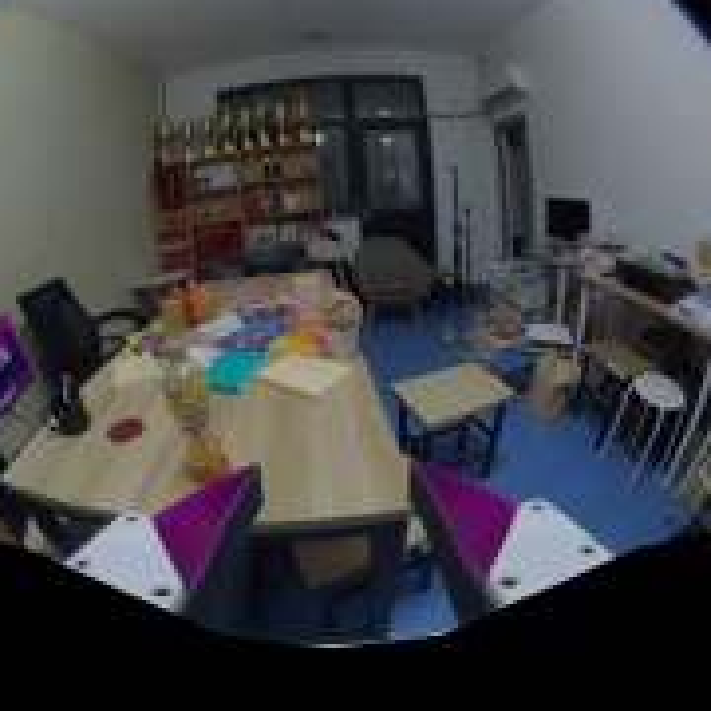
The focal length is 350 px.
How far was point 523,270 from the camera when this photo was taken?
235.7 cm

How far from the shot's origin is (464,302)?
12.634ft

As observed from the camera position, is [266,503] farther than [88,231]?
No

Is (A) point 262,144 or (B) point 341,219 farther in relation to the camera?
(B) point 341,219

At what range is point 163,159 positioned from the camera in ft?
9.118

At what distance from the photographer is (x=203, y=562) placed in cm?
8.4

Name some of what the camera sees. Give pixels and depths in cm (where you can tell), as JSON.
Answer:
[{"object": "monitor", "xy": [566, 219], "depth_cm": 227.3}, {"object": "dark window", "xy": [389, 163]}, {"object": "desk", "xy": [661, 310]}, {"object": "bright green sheet", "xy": [238, 369], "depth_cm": 81.6}, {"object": "long wooden counter", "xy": [286, 448], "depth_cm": 57.4}]

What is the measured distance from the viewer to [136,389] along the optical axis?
2.513 ft

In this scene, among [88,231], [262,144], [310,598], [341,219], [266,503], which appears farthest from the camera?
[341,219]

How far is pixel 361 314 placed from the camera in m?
0.866

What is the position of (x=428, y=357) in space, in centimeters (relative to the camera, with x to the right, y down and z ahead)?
(56.0, 1.8, 260.9)

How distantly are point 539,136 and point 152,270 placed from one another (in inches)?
158.61

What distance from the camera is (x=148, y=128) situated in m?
2.508

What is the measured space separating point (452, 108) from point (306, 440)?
4.154 meters

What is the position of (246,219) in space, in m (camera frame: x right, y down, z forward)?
(-1.093, -1.380, 3.197)

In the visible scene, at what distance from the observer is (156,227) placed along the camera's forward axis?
300.2 cm

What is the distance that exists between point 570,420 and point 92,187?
373.4 centimetres

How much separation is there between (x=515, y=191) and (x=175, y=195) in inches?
153.48
